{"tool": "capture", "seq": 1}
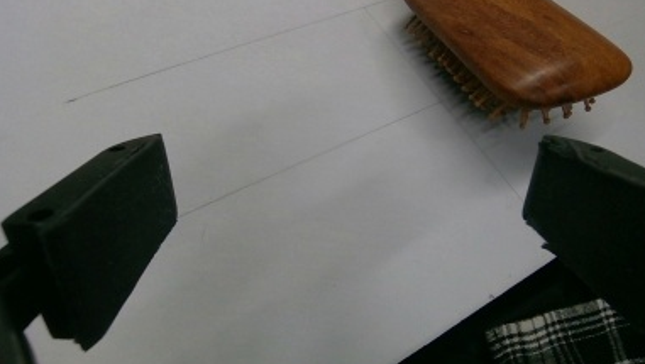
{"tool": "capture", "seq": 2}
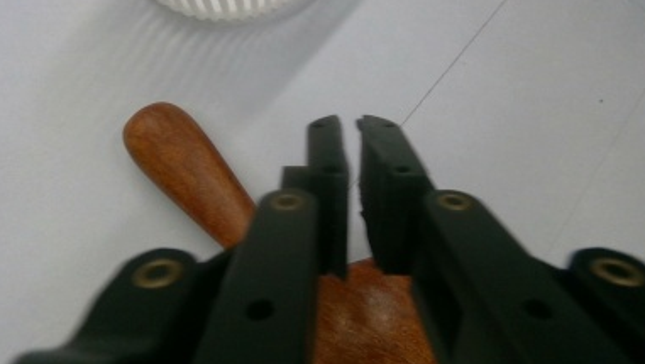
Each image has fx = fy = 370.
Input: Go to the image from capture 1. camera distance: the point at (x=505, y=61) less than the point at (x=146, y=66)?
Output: Yes.
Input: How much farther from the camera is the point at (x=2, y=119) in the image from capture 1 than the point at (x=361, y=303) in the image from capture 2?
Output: 7.9 cm.
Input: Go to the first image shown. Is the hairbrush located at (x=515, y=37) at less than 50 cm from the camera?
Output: Yes.
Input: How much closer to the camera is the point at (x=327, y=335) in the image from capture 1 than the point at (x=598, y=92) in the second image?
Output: 3.6 cm.
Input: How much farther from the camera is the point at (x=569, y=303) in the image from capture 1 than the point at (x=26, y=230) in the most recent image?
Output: 2.7 cm.
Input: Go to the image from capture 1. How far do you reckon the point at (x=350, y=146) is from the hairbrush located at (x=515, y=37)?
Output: 10.1 cm.
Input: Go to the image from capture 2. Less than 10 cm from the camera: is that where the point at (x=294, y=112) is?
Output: No.
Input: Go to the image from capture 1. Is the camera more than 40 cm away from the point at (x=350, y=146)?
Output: No.
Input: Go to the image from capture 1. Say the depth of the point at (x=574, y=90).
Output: 17.5 cm.
